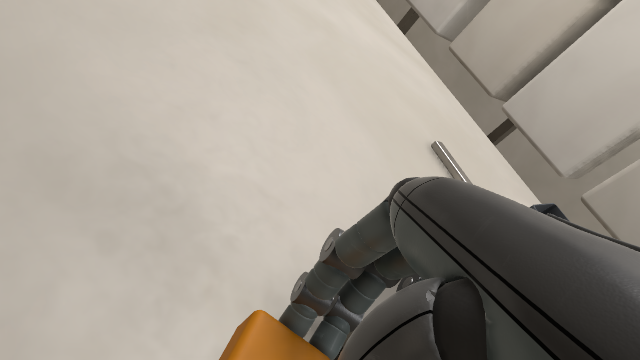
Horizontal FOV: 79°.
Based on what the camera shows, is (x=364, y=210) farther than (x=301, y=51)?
No

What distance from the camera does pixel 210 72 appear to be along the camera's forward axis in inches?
20.72

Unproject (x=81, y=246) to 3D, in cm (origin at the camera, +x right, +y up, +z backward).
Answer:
(-17.9, -5.0, -28.9)

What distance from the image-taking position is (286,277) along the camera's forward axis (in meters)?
0.38

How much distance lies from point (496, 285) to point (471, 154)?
915mm

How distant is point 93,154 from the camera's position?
34.4 centimetres

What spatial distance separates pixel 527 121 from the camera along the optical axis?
4.439 ft

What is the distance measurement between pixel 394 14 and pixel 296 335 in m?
3.93

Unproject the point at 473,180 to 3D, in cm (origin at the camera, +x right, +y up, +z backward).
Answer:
(32.9, -0.1, -82.7)

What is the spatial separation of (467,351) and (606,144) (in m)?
1.41

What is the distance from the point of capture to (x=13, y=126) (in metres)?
0.32

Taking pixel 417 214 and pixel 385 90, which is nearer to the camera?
pixel 417 214

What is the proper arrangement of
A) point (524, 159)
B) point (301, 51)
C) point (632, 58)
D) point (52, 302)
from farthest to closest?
point (524, 159), point (632, 58), point (301, 51), point (52, 302)

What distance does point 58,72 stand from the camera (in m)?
0.38

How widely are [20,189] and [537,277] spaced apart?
0.34m

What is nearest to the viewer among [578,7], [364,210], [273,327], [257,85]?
[273,327]

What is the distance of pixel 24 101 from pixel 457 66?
331.2 centimetres

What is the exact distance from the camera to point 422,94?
1006mm

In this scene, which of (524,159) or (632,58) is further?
(524,159)

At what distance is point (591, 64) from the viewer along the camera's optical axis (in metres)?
1.22

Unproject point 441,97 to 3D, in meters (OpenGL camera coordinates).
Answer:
(0.343, 0.233, -1.089)

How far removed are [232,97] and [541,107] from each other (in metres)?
1.20

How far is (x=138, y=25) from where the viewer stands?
50.1 centimetres
